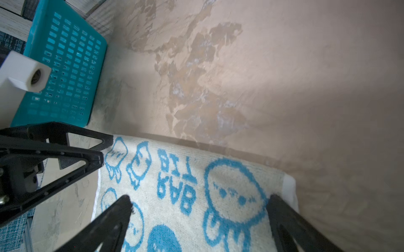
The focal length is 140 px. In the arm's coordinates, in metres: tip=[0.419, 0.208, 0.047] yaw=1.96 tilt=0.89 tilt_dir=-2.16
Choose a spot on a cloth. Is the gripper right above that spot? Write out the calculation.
Cloth: at (185, 174)
Going straight down, the gripper lands at: (219, 195)
Error right in the picture ≈ -0.036 m
Error up in the picture ≈ 0.015 m
Picture right, in the arm's axes = (cos(yaw), sin(yaw)) = (cos(1.96), sin(1.96)) = (-0.379, 0.925)
Picture up, in the arm's axes = (-sin(yaw), cos(yaw)) = (-0.925, -0.379)
Move = error right × picture right + error up × picture up = -0.036 × (-0.379, 0.925) + 0.015 × (-0.925, -0.379) = (0.000, -0.039) m
New position = tip + move = (0.419, 0.208) + (0.000, -0.039) = (0.419, 0.169) m
Length of the move = √(0.000² + (-0.039)²) = 0.039 m
Lined up (within 0.02 m)? 0.039 ≥ 0.02, so no
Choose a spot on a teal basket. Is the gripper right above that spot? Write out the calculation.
Teal basket: at (65, 65)
Going straight down, the gripper lands at: (219, 195)
Error right in the picture ≈ -0.276 m
Error up in the picture ≈ 0.190 m
Picture right, in the arm's axes = (cos(yaw), sin(yaw)) = (cos(1.96), sin(1.96)) = (-0.379, 0.925)
Picture up, in the arm's axes = (-sin(yaw), cos(yaw)) = (-0.925, -0.379)
Move = error right × picture right + error up × picture up = -0.276 × (-0.379, 0.925) + 0.190 × (-0.925, -0.379) = (-0.071, -0.327) m
New position = tip + move = (0.419, 0.208) + (-0.071, -0.327) = (0.348, -0.119) m
Length of the move = √((-0.071)² + (-0.327)²) = 0.335 m
Lined up (within 0.02 m)? 0.335 ≥ 0.02, so no
